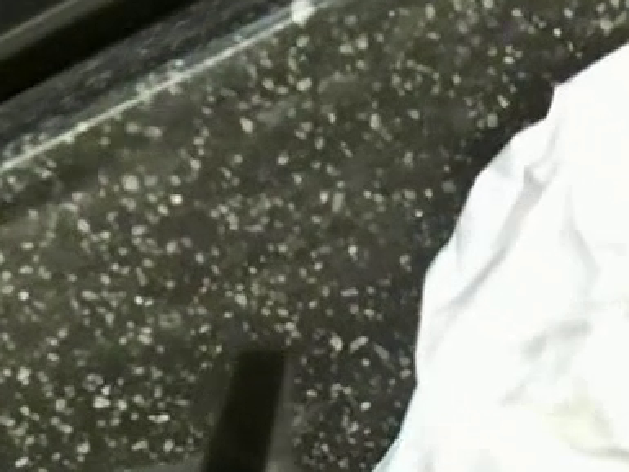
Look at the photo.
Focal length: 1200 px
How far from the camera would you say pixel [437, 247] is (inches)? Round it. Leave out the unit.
9
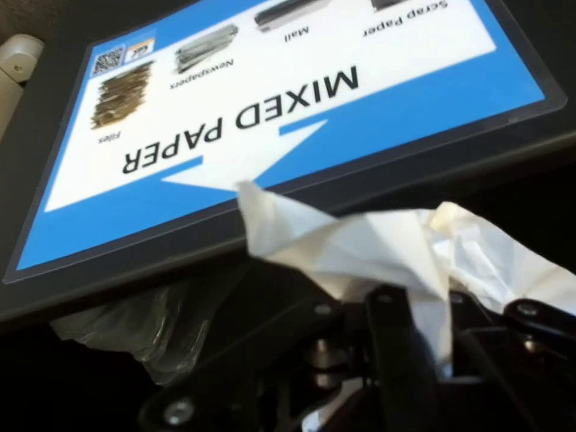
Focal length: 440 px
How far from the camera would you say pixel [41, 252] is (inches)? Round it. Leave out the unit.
10
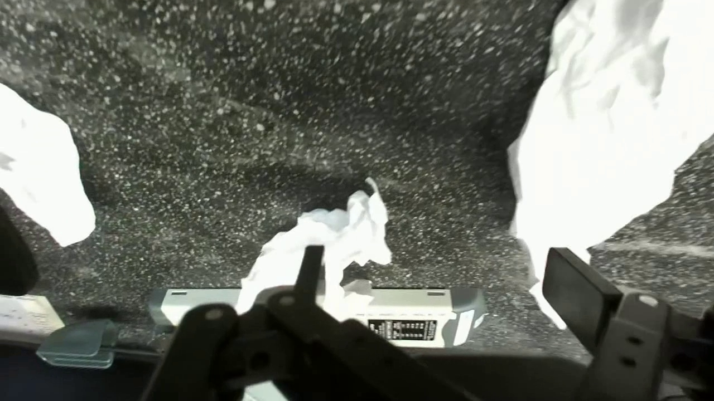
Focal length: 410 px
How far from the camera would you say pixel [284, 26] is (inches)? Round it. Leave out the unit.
8
